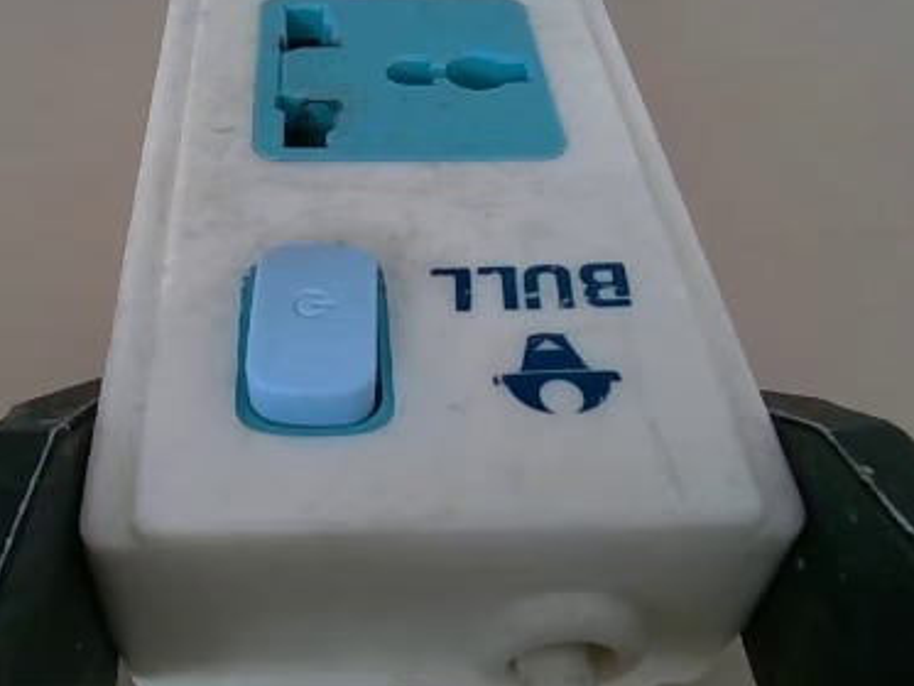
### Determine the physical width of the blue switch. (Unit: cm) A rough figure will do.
1 centimeter.

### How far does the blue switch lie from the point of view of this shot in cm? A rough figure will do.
8 centimeters.

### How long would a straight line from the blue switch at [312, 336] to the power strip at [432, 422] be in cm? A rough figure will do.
1 centimeter.

